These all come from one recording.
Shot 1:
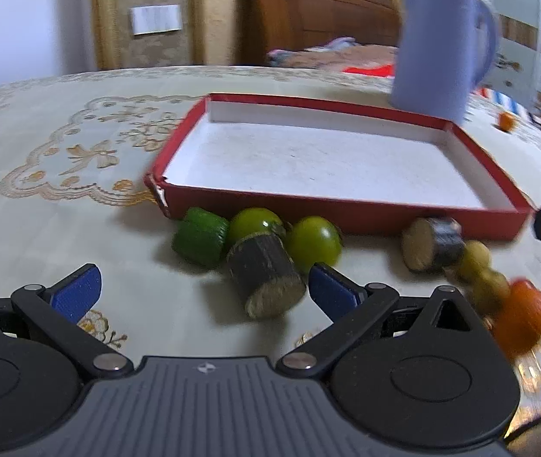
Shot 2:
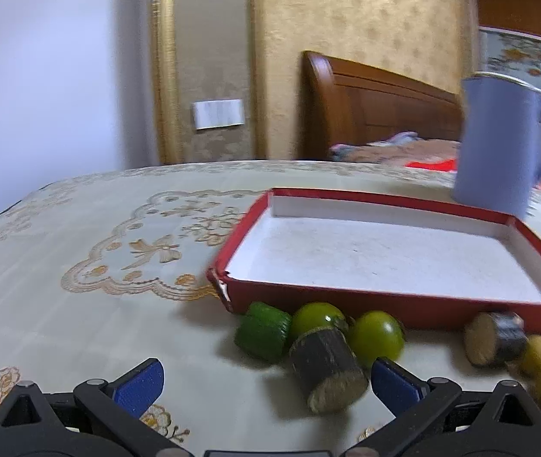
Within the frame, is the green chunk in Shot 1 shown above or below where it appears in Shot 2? above
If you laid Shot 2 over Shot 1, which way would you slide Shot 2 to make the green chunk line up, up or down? up
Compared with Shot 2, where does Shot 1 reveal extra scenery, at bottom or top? bottom
